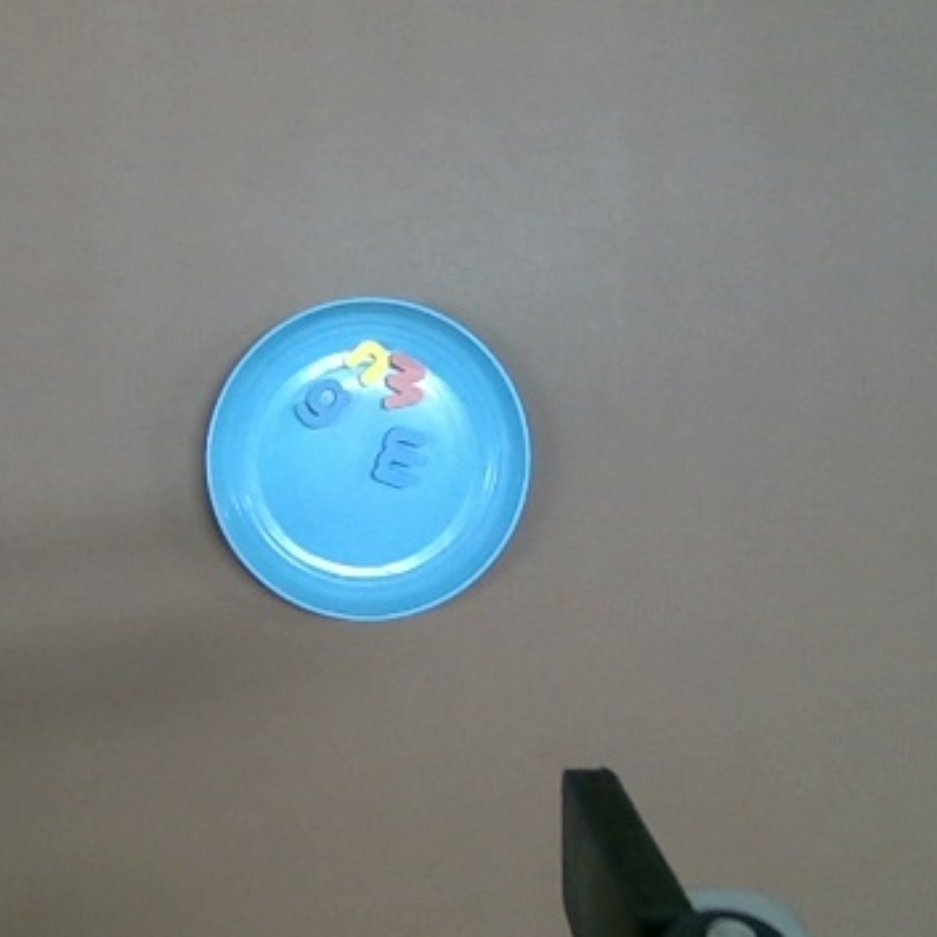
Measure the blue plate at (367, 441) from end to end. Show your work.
Real size ≈ 19.7 cm
Opposite edges: (368, 298), (368, 619)
Apparent size = 619 - 298 = 321 px
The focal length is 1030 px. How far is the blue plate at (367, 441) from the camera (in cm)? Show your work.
Distance = focal length * real size / apparent size = 1030 * 19.7 / 321 = 63.2 cm
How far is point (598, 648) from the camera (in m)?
0.660
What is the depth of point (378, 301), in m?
0.620
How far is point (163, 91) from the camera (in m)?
0.633
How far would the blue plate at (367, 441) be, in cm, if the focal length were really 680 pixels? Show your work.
Distance = focal length * real size / apparent size = 680 * 19.7 / 321 = 41.7 cm
